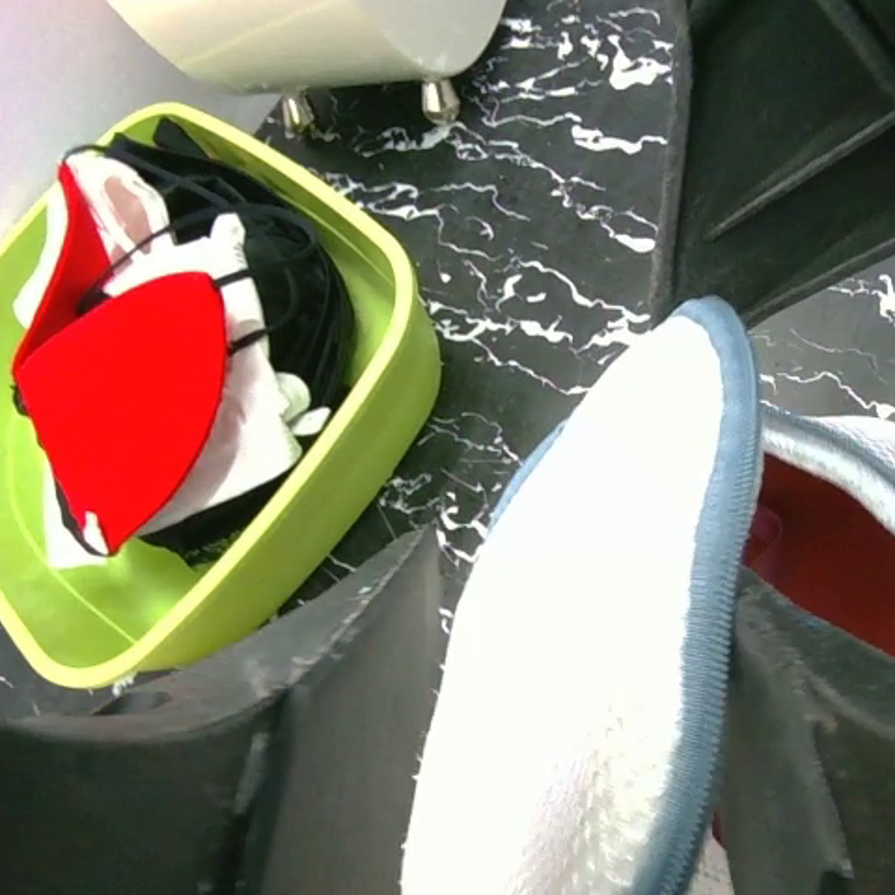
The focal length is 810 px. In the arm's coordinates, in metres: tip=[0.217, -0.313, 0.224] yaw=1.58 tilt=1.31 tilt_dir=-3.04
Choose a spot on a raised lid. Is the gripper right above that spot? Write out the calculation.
Raised lid: pixel (616, 485)
Spot straight below the gripper: (560, 556)
Error right in the picture: about 0.012 m
Error up in the picture: about 0.011 m
Picture right, in the arm's axes = (cos(yaw), sin(yaw)) = (cos(1.58), sin(1.58)) = (-0.009, 1.000)
Picture up, in the arm's axes = (-sin(yaw), cos(yaw)) = (-1.000, -0.009)
Move = error right * picture right + error up * picture up = 0.012 * (-0.009, 1.000) + 0.011 * (-1.000, -0.009) = (-0.011, 0.012) m
Goal = tip + move = (0.217, -0.313) + (-0.011, 0.012) = (0.206, -0.301) m
Distance to move = sqrt((-0.011)^2 + 0.012^2) = 0.016 m
Lined up (within 0.02 m)? 0.016 < 0.02, so yes
